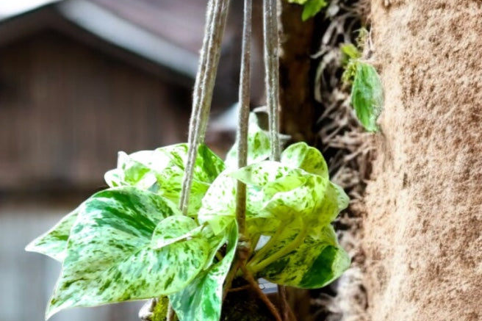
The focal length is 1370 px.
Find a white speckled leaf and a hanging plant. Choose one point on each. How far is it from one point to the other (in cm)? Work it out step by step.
White speckled leaf: pixel (126, 252), depth ≈ 95.7 cm
Hanging plant: pixel (205, 258), depth ≈ 95.3 cm
Offset in the image plane ≈ 5.5 cm
Depth offset = 95.7 − 95.3 = 0.4 cm
Straight-line distance = √(offset in the image plane² + depth offset²) = √(5.5² + 0.4²) = 5.5 cm
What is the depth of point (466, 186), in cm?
101.0
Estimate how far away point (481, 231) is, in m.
0.997
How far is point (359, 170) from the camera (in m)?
1.177
